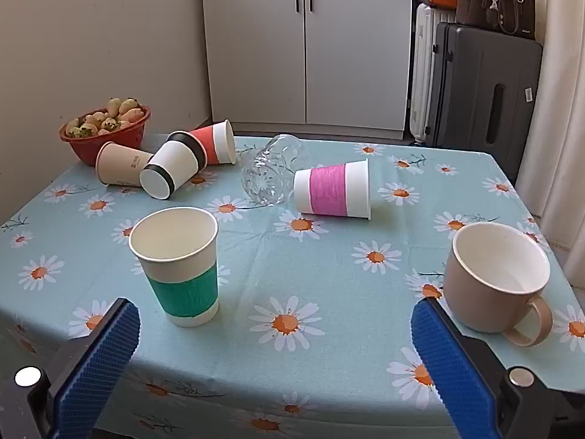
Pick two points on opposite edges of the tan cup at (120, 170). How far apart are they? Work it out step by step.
Actual span ≈ 6.1 cm
Edge pixels: (116, 185), (127, 147)
Span in pixels = √((127 - 116)² + (185 - 147)²) = 40 px
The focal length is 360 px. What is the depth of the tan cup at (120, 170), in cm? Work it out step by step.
Distance from the camera = focal length · actual span / span in pixels = 360 · 6.1 / 40 = 54.9 cm
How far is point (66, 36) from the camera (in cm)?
84.0
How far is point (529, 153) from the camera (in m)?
1.069
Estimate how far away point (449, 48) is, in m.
1.088
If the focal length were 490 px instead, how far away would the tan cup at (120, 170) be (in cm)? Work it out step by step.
Distance from the camera = focal length · actual span / span in pixels = 490 · 6.1 / 40 = 74.7 cm
